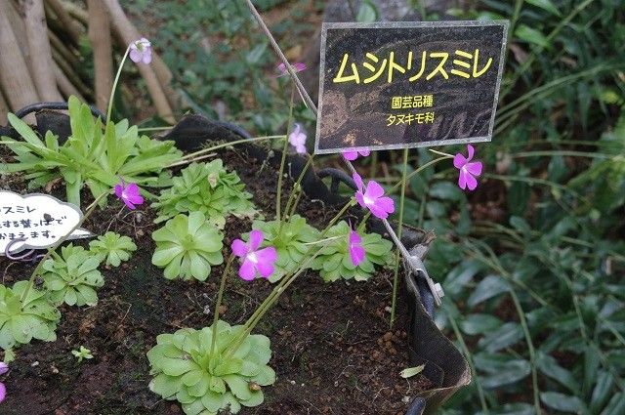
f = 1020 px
Input: which one is more distant the black plant label sign at [407, 83] or the green leafy plant in background at [206, 194]
Output: green leafy plant in background
Input: What's the length of the vector from the black plant label sign at [407, 83] to the pink flower at [254, 257], in mm?
Output: 153
Input: Please determine how far apart the green leafy plant in background at [206, 194] and the thin flower stem at [399, 230] are. In mm, please.
Output: 163
Input: distance camera the thin flower stem at [399, 230]
In mm, please.
Output: 723
Input: which is deeper point [72, 41] or the pink flower at [254, 257]
Output: point [72, 41]
Input: Is point [524, 283] or point [308, 319] the nearer one?
Output: point [308, 319]
